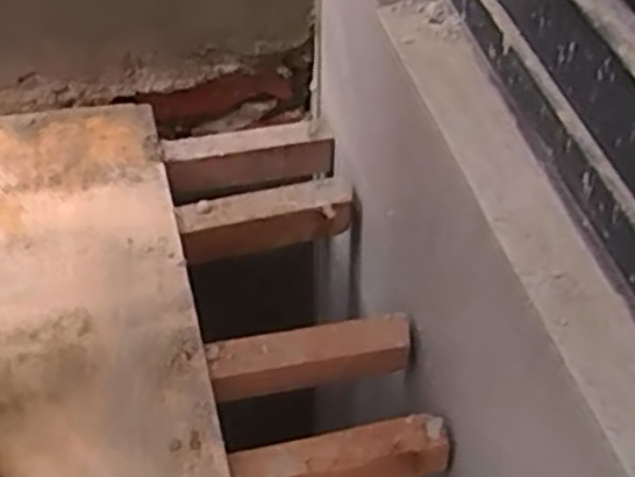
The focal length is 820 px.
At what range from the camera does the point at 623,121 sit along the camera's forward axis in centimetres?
48.2

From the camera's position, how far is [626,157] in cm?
48.7

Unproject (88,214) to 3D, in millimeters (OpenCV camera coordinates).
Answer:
(-231, -24, 815)

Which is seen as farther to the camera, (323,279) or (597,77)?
(323,279)

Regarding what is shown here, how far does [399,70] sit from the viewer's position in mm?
654

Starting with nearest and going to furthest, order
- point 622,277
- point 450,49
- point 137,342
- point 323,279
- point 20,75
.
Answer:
point 622,277
point 450,49
point 137,342
point 20,75
point 323,279

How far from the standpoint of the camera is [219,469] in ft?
2.13

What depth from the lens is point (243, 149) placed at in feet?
3.00

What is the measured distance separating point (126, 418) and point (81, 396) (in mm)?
45

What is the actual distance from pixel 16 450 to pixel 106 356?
0.358 ft

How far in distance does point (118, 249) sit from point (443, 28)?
0.37 meters

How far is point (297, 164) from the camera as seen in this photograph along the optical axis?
0.93 m

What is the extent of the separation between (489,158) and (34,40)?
0.52m

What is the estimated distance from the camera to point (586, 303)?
50.1cm

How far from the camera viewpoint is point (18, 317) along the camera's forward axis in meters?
0.73

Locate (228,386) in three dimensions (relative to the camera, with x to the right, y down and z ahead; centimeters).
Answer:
(-8.2, 13.6, 74.3)

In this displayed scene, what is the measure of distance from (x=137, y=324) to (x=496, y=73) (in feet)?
1.23

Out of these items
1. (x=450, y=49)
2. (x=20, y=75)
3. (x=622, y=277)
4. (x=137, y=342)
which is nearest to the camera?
(x=622, y=277)

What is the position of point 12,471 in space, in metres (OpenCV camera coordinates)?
(-0.245, 0.187, 0.639)

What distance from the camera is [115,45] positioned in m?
0.87

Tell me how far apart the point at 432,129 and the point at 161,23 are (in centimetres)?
37.9

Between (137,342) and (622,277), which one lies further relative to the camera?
(137,342)
